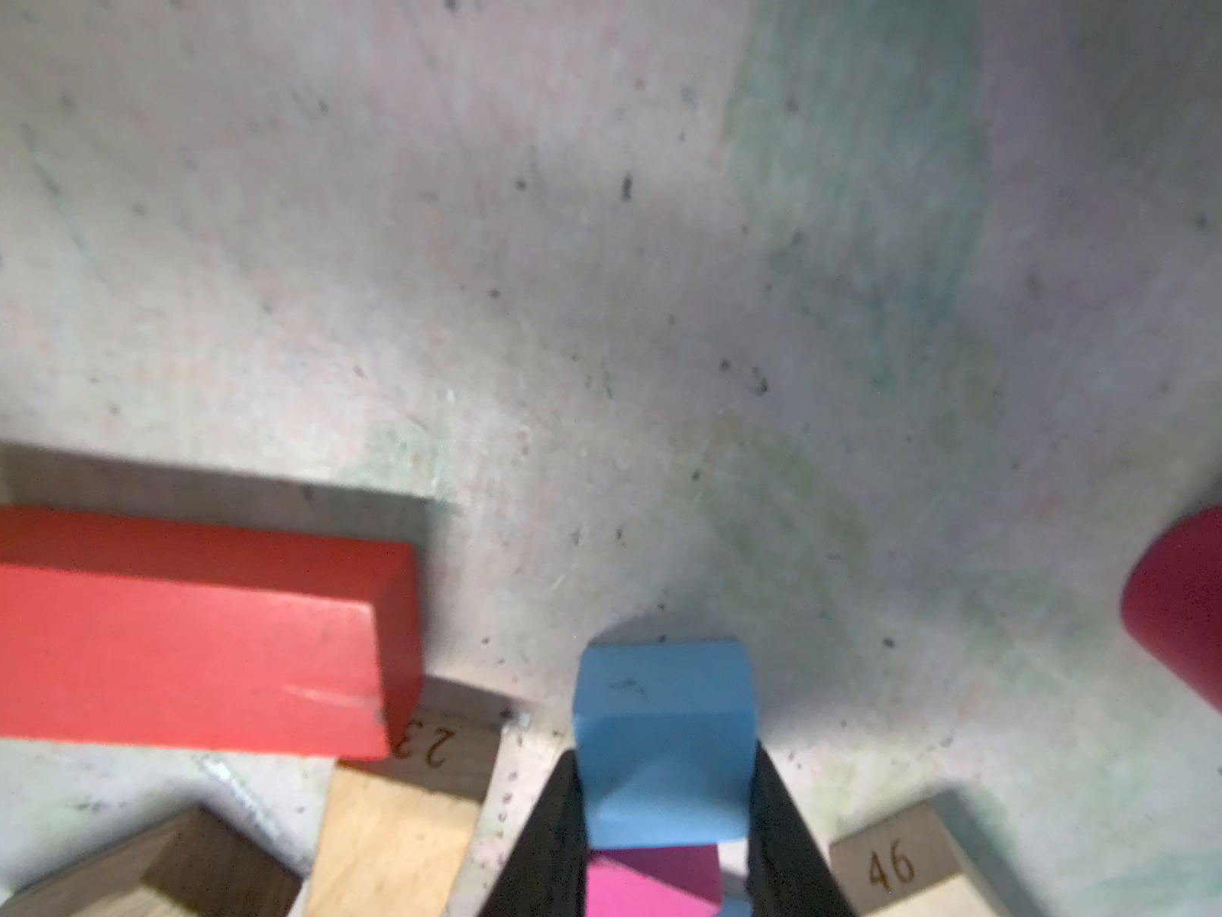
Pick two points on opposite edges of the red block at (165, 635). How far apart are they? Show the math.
Real span ≈ 3.1 cm
Edges: (159, 746), (173, 521)
Apparent span = √((173 - 159)² + (746 - 521)²) = 225 px
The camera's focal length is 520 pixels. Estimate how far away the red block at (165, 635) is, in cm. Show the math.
Depth = focal length · real span / apparent span = 520 · 3.1 / 225 = 7.2 cm
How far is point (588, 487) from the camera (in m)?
0.078
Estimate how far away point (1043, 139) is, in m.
0.062
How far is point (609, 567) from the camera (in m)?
0.084
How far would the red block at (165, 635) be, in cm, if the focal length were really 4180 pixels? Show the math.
Depth = focal length · real span / apparent span = 4180 · 3.1 / 225 = 57.6 cm
